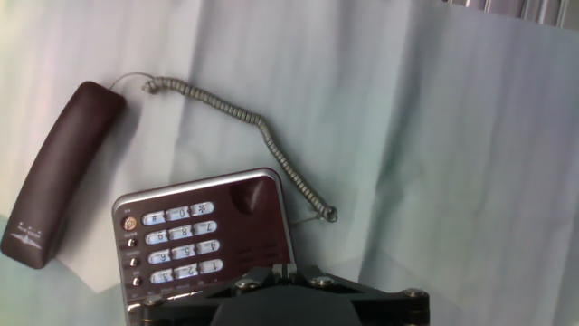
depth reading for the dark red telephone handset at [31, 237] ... 0.39 metres
